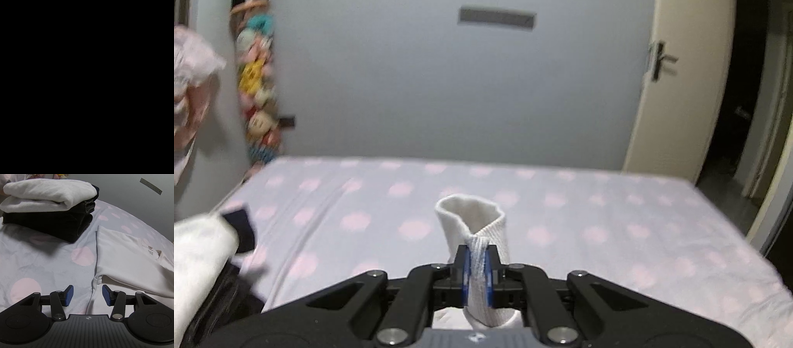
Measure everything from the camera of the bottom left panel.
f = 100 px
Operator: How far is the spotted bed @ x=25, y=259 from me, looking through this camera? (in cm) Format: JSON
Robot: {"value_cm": 21.3}
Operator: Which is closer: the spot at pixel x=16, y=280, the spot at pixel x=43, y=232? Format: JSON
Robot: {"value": "spot at pixel x=16, y=280"}
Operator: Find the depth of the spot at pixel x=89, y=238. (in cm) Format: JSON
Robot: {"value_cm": 33.7}
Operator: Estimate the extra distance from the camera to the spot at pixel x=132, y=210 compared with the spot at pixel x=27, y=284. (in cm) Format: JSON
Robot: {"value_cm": 120.9}
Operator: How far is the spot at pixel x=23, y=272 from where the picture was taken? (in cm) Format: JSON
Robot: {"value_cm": 19.1}
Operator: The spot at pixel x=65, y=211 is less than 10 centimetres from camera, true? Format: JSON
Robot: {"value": false}
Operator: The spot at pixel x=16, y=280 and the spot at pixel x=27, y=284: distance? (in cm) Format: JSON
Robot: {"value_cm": 2.9}
